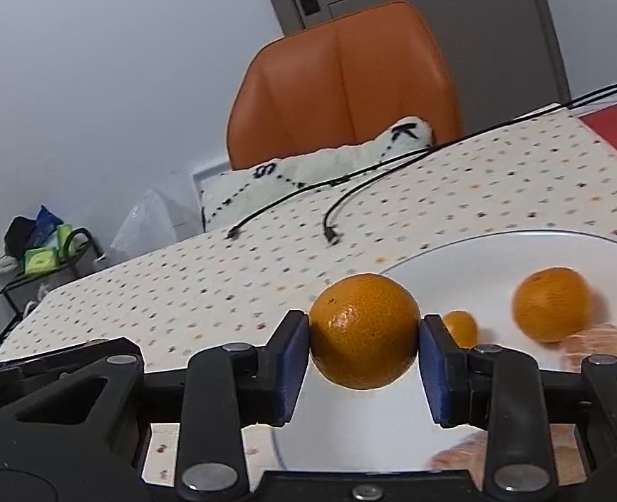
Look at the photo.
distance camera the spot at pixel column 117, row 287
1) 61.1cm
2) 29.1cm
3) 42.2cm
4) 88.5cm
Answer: 1
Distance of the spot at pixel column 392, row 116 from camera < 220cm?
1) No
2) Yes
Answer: 2
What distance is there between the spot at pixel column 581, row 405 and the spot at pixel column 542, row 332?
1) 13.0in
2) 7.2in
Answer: 2
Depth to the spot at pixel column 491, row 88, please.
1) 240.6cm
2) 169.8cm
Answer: 2
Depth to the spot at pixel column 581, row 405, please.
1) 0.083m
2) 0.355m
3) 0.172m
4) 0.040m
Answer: 1
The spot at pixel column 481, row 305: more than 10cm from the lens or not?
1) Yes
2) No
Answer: 1
